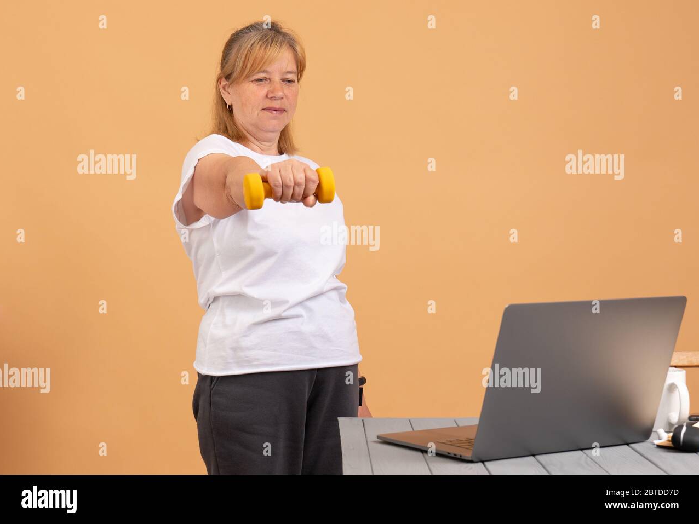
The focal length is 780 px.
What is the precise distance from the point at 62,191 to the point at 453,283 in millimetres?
1455

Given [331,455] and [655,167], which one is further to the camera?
[655,167]

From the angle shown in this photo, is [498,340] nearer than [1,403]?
Yes

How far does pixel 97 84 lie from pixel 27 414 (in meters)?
1.21

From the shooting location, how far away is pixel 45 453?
2.79m

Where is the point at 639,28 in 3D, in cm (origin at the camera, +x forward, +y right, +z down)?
(291, 108, -87)

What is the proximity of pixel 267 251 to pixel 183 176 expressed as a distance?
7.5 inches

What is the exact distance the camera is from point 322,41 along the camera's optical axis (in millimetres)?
2842

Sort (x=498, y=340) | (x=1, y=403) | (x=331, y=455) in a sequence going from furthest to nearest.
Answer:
1. (x=1, y=403)
2. (x=331, y=455)
3. (x=498, y=340)

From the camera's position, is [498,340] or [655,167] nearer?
[498,340]

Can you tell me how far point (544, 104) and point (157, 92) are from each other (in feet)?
4.68

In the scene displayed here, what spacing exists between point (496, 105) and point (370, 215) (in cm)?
62

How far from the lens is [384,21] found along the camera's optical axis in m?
2.87

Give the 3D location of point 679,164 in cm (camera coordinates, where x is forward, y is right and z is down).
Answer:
(293, 124, -37)

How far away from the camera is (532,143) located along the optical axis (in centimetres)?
290

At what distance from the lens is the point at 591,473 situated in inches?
40.1

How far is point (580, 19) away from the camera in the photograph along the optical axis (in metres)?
2.90

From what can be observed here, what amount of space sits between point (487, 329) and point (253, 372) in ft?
5.61

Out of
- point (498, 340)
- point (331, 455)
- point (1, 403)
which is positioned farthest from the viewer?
point (1, 403)

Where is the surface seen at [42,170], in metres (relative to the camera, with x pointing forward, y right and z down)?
(2.78, -1.09, -0.33)

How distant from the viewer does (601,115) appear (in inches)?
115

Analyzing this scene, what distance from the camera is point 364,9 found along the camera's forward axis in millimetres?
2861

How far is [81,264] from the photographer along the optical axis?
2.78 metres
